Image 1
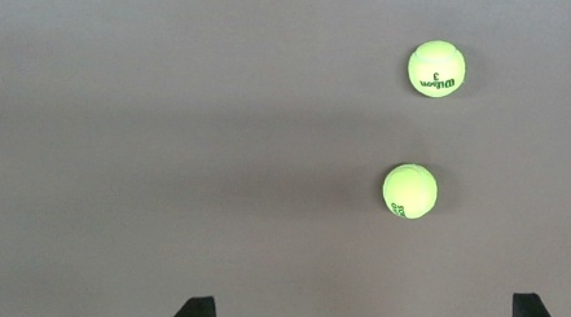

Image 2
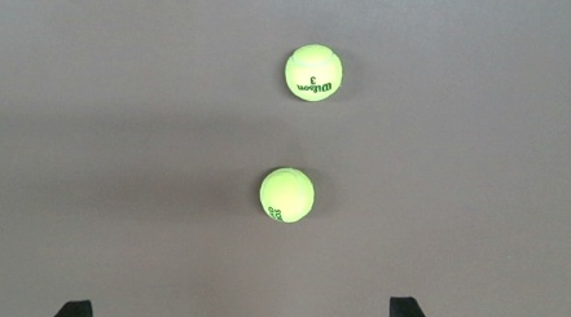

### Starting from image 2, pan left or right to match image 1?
left

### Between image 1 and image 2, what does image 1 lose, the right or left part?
right

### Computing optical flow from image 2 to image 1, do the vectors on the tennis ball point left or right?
right

